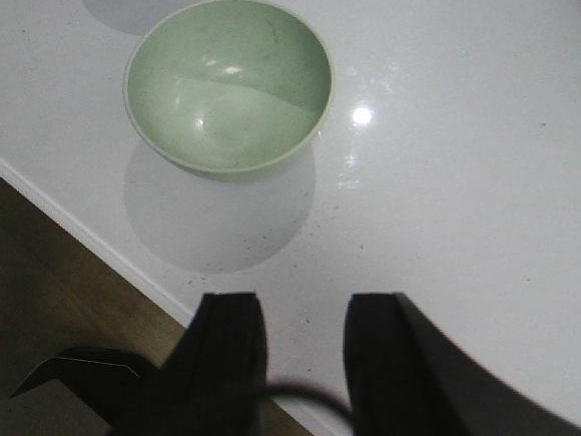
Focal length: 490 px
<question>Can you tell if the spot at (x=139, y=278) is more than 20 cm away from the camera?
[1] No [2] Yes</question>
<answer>[2] Yes</answer>
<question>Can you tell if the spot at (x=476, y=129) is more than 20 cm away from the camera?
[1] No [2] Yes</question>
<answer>[2] Yes</answer>
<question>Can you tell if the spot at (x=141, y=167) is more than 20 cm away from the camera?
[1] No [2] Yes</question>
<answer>[2] Yes</answer>
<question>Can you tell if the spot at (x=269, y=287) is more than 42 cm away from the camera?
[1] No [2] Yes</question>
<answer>[1] No</answer>
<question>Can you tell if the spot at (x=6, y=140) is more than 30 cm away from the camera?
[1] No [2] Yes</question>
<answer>[2] Yes</answer>
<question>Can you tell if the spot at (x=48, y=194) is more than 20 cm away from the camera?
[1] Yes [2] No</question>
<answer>[1] Yes</answer>
